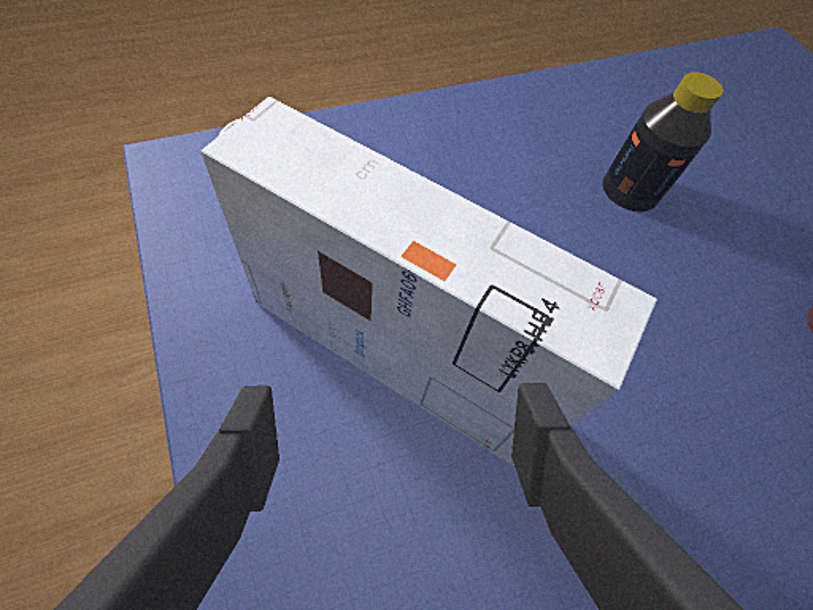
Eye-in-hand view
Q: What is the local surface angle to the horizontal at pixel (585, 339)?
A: ~0°
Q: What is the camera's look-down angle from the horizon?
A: ~60°
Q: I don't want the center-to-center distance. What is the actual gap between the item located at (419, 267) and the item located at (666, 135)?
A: ~8.4 inches
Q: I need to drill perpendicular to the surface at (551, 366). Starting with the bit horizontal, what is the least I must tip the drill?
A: ~0°
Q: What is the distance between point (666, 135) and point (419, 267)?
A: ~11.1 inches
